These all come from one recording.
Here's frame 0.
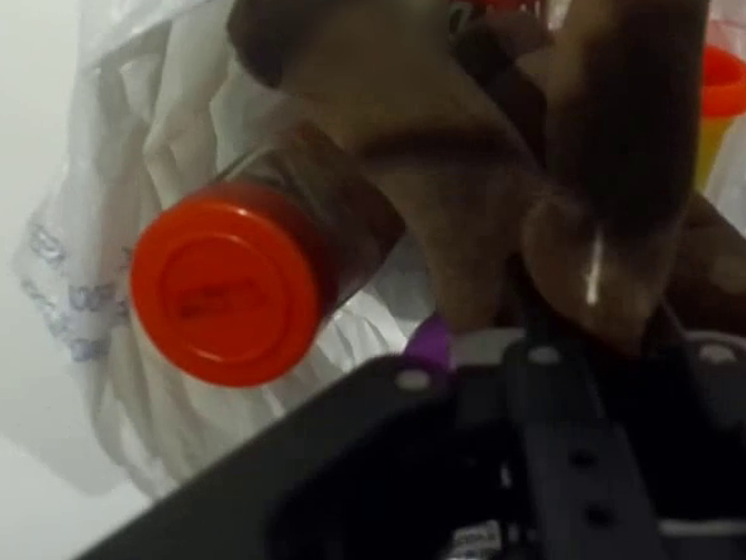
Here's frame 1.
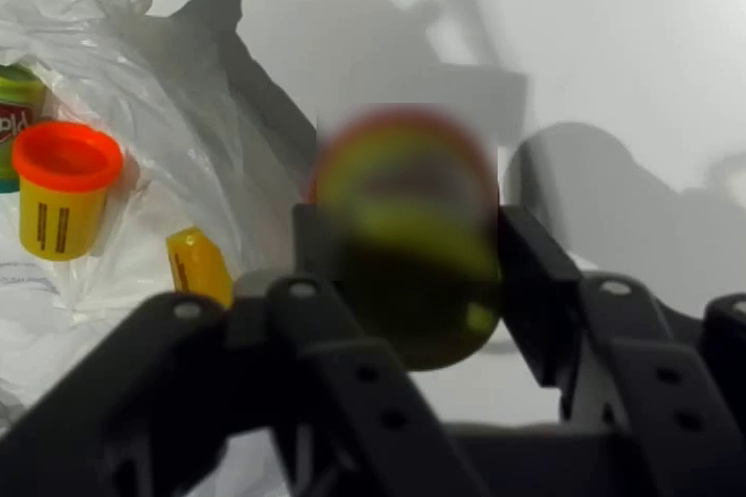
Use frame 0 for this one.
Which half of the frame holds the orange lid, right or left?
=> left
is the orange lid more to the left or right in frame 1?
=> left
